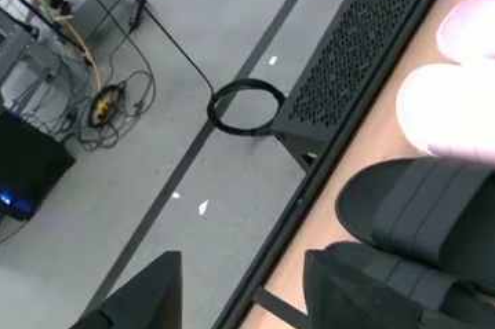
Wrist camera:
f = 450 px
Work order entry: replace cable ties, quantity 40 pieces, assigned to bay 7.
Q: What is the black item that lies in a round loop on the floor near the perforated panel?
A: A coiled cable
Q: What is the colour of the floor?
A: The floor is grey.
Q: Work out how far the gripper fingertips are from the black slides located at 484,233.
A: 31.6 cm
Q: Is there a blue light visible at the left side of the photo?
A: Yes, a blue light is visible at the left side.
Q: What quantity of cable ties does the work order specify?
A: 40 pieces
